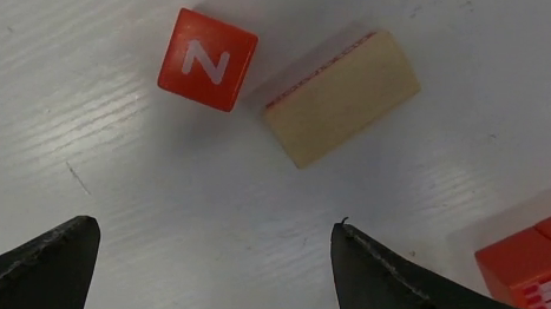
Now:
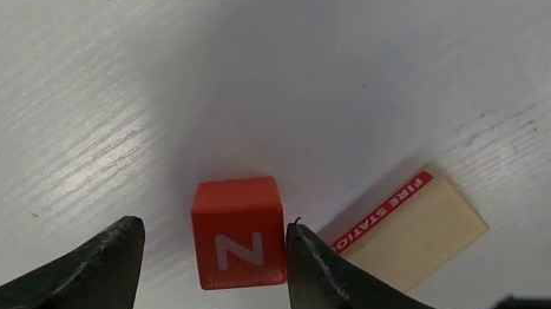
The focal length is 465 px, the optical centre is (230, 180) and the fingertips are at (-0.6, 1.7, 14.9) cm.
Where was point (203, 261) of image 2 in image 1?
[170, 62]
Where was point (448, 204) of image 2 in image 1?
[388, 58]
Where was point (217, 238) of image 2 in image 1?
[191, 42]
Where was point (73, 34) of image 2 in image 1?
out of view
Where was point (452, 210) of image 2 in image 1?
[391, 64]
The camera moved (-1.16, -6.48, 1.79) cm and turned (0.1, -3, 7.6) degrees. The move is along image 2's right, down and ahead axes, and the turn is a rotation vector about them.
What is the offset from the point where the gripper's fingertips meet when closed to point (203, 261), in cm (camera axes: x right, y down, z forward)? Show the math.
Match in image 1: (170, 62)
Lens distortion: small
Corrected for the turn = (170, 62) rotated by (-0.1, 3, -7.6) degrees = (180, 71)
Shift in y = 71 − 261 = -190 px
Pixels from centre = 71 − 180 = -109 px
Depth = (focal length × move down − pixels from centre × move ahead) ÷ shift = (465 × (-6.48) − (-109) × 1.79) ÷ (-190) = (-3013.2 − (-195.11)) ÷ (-190) = -2818.09 ÷ (-190) = 14.8 cm
Right of the camera = (x − centre x) × depth ÷ focal length = (203 − 230) × 14.8 ÷ 465 = -0.9 cm
Down from the camera = (y − centre y) × depth ÷ focal length = (261 − 180) × 14.8 ÷ 465 = 2.6 cm
Offset = (right, down, depth) − fingertips = (-0.9, 2.6, 14.8) − (-0.6, 1.7, 14.9) = (-0.3, 0.9, -0.1) cm
Is that point where the fingertips would close? yes
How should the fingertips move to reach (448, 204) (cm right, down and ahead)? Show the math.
Match in image 1: (388, 58)
Lens distortion: small
Corrected for the turn = (388, 58) rotated by (-0.1, 3, -7.6) degrees = (398, 35)
Shift in y = 35 − 204 = -169 px
Pixels from centre = 35 − 180 = -145 px
Depth = (focal length × move down − pixels from centre × move ahead) ÷ shift = (465 × (-6.48) − (-145) × 1.79) ÷ (-169) = (-3013.2 − (-259.55)) ÷ (-169) = -2753.65 ÷ (-169) = 16.3 cm
Right of the camera = (x − centre x) × depth ÷ focal length = (448 − 230) × 16.3 ÷ 465 = 7.6 cm
Down from the camera = (y − centre y) × depth ÷ focal length = (204 − 180) × 16.3 ÷ 465 = 0.8 cm
Offset = (right, down, depth) − fingertips = (7.6, 0.8, 16.3) − (-0.6, 1.7, 14.9) = (8.2, -0.9, 1.4) cm
Is that point where the fingertips would close? no
